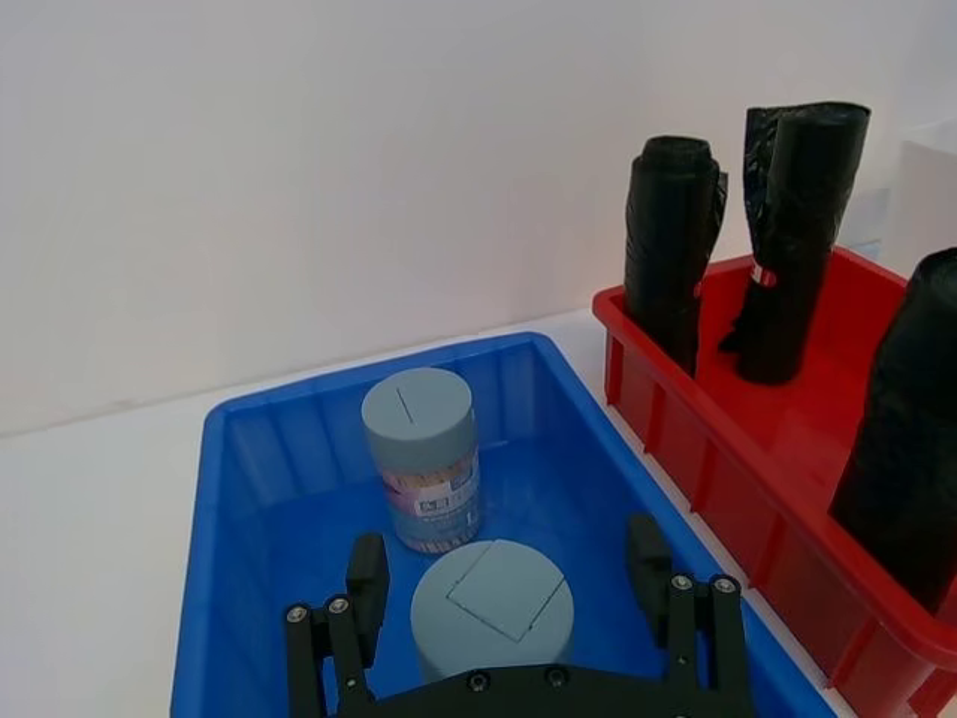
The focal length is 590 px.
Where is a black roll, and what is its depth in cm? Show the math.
Pixel: (679, 186)
Edge pixels: (626, 247), (707, 258)
Apparent size = √((707 - 626)² + (258 - 247)²) = 82 px
True size ≈ 4.1 cm
Depth = focal length × true size / apparent size = 590 × 4.1 / 82 = 29.5 cm
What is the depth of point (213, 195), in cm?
34.0
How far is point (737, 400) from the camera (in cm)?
36.6
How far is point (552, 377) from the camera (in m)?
0.297
